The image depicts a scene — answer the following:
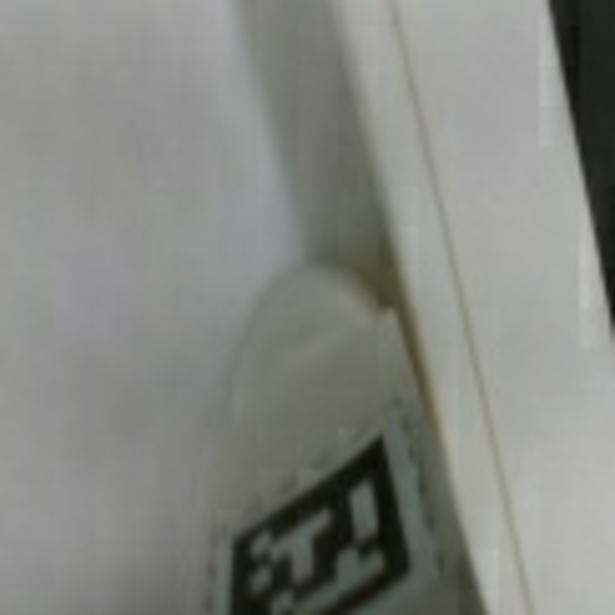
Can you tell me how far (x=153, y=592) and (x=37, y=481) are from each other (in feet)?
0.082

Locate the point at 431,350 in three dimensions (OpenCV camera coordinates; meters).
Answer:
(0.019, 0.004, 0.124)

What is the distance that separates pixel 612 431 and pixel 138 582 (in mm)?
88

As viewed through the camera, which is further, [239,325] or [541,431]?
[239,325]

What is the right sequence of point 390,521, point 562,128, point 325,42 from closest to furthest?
point 390,521
point 562,128
point 325,42

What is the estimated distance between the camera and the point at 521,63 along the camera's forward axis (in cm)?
12.0

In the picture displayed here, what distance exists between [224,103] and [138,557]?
5.2 centimetres

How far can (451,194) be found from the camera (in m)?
0.122

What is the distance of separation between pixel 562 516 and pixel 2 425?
0.101 m

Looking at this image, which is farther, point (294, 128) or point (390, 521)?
point (294, 128)

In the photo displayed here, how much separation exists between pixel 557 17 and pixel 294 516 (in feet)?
0.275

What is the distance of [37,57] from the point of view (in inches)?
5.53

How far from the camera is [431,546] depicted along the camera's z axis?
0.080 m

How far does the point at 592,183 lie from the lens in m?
0.153

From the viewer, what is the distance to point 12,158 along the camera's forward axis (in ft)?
0.468

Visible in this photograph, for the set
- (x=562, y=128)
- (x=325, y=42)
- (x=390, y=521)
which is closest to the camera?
(x=390, y=521)

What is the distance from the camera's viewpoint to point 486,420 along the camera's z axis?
0.127 m

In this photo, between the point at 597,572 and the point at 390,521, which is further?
the point at 597,572

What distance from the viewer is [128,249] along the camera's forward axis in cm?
14.6

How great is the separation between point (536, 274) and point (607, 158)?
0.038m

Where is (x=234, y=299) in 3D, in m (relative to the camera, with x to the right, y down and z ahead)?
(-0.014, -0.001, 0.148)

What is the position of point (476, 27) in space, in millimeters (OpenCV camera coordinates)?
(25, -23, 119)

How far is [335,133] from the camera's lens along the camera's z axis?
14.5 centimetres
